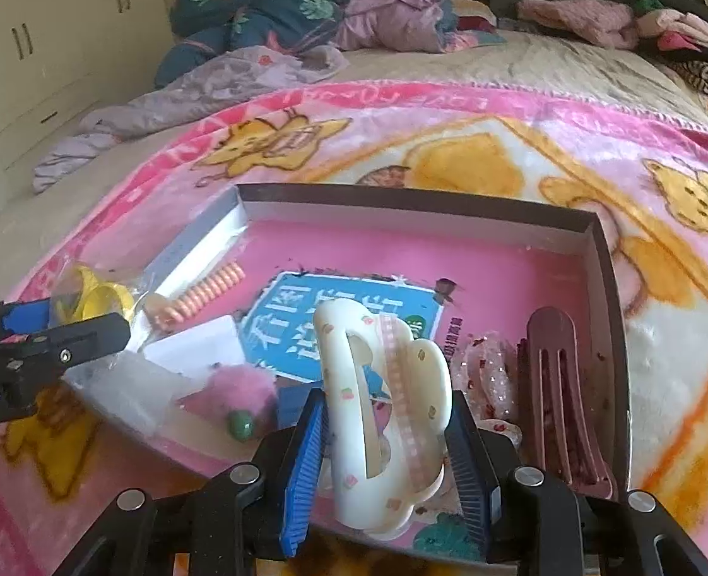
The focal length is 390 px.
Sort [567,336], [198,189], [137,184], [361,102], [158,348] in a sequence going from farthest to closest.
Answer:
[361,102], [137,184], [198,189], [158,348], [567,336]

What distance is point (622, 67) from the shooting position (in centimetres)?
76.6

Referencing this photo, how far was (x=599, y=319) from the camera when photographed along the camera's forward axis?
18.8cm

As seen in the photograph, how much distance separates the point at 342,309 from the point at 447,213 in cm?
17.5

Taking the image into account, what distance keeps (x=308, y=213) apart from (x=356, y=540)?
260 millimetres

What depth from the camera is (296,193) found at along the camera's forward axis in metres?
0.320

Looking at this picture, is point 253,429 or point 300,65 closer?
point 253,429

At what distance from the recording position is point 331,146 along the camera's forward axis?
0.445m

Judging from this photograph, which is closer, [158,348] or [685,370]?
[685,370]

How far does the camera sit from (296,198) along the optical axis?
32.3cm

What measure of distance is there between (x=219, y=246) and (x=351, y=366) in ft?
0.800

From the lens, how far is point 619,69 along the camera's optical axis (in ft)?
2.458

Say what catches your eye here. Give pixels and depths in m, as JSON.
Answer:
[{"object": "pink pompom", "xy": [240, 387], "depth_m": 0.175}, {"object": "long maroon hair clip", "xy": [556, 389], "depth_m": 0.147}, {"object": "white card", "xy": [199, 348], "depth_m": 0.225}]

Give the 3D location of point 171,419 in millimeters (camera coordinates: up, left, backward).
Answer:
(-68, 98, -181)

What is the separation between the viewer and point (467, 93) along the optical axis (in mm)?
549

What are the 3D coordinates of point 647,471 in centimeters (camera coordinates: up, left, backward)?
(-8.9, -14.1, -13.3)

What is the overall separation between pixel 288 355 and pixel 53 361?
0.443 ft

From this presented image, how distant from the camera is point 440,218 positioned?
280 mm
